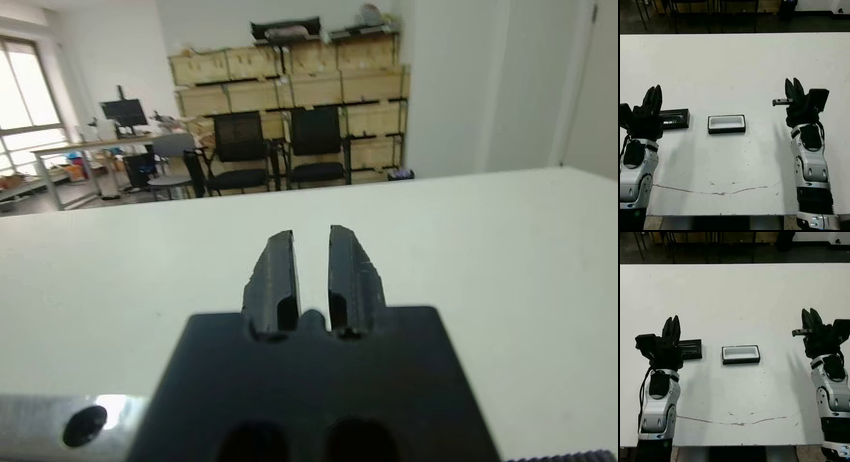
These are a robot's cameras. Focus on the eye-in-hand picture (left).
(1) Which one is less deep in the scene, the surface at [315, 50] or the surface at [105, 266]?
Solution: Should be the surface at [105, 266].
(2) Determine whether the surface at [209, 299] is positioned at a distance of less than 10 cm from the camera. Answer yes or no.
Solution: no
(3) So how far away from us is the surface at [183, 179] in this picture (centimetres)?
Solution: It's 203.8 cm away.
